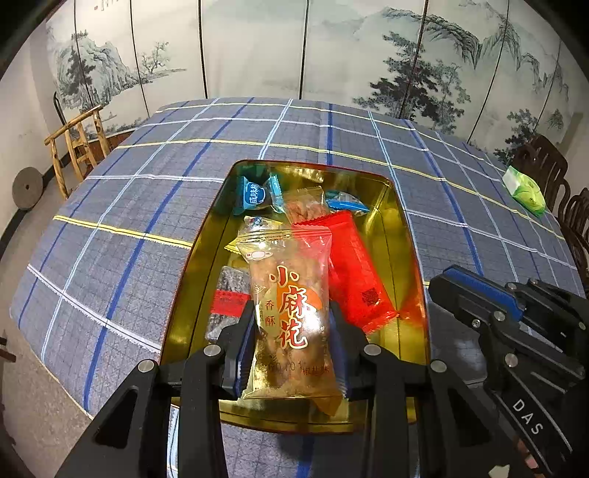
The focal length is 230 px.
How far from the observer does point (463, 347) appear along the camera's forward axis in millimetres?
166

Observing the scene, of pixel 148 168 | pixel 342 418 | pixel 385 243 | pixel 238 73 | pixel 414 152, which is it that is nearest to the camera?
pixel 342 418

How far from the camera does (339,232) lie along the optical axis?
19.7 centimetres

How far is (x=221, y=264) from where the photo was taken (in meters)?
0.20

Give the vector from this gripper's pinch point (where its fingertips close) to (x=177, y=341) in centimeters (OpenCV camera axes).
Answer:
(-8.1, 2.9, 0.4)

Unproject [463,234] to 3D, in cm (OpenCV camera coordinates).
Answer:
(24.2, -2.2, 25.6)

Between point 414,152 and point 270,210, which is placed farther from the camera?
point 414,152

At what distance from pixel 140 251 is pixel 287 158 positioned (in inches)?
9.39

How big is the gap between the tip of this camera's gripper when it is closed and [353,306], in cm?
6.5

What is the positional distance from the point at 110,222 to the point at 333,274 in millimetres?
294

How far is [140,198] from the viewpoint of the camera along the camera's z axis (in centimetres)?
26.0

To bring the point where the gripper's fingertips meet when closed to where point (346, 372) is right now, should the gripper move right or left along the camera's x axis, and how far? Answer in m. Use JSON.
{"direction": "right", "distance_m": 0.019}

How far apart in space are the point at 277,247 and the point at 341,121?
1.392 feet

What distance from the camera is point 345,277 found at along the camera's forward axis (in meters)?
0.18

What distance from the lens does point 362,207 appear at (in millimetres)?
216

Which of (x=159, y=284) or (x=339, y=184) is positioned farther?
(x=339, y=184)

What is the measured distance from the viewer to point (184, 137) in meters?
0.36

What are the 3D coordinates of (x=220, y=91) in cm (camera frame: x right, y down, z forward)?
(-36.8, -80.4, 90.4)

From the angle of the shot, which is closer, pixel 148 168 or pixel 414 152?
pixel 148 168

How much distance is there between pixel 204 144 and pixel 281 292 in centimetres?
34.4

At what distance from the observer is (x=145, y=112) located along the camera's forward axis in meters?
1.02

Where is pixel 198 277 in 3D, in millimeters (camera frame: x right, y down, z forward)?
(-77, 23, 173)

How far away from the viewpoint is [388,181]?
8.76 inches

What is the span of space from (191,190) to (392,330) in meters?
0.28

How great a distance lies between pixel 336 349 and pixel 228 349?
4.3 centimetres

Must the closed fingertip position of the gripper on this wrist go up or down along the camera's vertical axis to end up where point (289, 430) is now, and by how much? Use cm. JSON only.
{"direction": "down", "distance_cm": 6.5}

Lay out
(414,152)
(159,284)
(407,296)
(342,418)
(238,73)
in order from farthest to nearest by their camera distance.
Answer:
(238,73)
(414,152)
(159,284)
(407,296)
(342,418)
